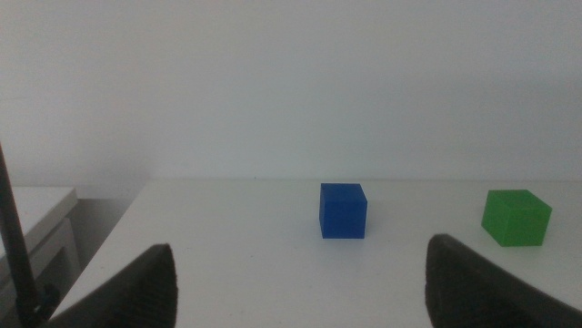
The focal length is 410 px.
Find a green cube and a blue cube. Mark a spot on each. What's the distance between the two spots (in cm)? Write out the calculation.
Green cube: at (515, 219), depth ≈ 47.2 cm
Blue cube: at (343, 211), depth ≈ 48.5 cm
Offset in the image plane ≈ 19.4 cm
Depth offset = 48.5 - 47.2 = 1.3 cm
Straight-line distance = √(offset in the image plane² + depth offset²) = √(19.4² + 1.3²) = 19.4 cm
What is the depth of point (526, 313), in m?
0.075
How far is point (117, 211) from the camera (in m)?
0.688
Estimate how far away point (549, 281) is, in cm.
42.9
